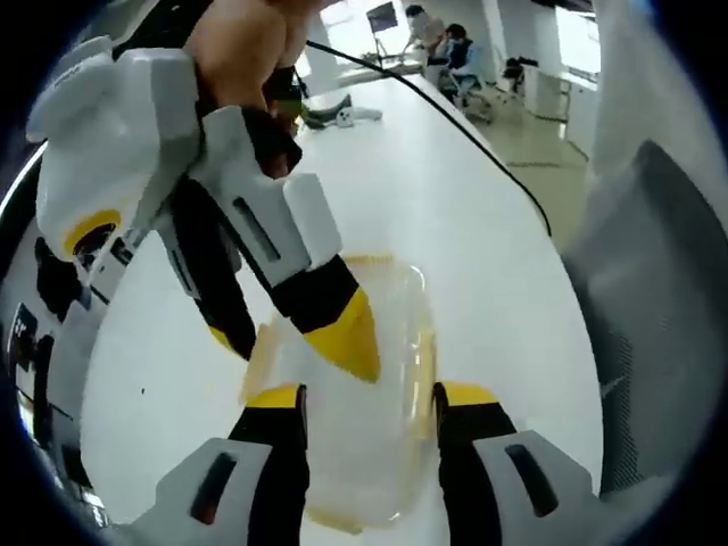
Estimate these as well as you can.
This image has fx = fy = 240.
Point <208, 397> vs point <545, 389>: is the first one nearer the camera? Format: JSON Answer: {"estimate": false}
Could you estimate how far point <314, 449> is from the camera? Answer in inches. Format: JSON Answer: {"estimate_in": 6.3}
Relative to the camera, is point <377, 124> nearer than point <437, 165>? Format: JSON Answer: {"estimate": false}
Tell me the distance from the viewpoint to point <383, 315>. Answer in inches. Format: JSON Answer: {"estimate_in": 8.8}
So how far away from us is point <382, 415> in this picture? Answer in inches. Format: JSON Answer: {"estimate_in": 6.6}
